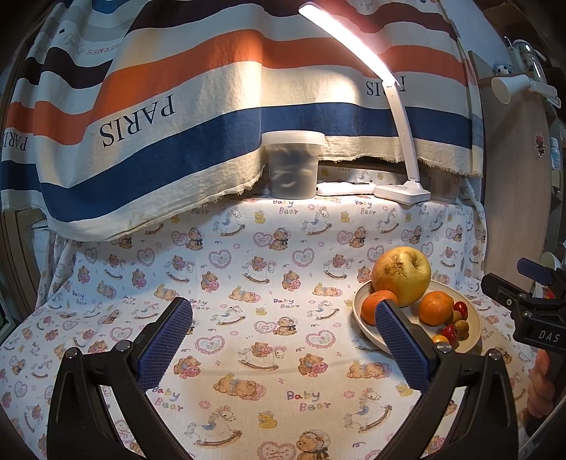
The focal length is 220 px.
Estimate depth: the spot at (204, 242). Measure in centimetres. 32.1 cm
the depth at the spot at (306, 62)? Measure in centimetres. 30.3 cm
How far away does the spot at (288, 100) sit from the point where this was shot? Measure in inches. 13.7 in
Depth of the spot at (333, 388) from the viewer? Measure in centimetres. 16.7 cm
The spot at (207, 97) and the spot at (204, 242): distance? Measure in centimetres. 21.5 cm
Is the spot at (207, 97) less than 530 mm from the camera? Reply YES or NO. YES
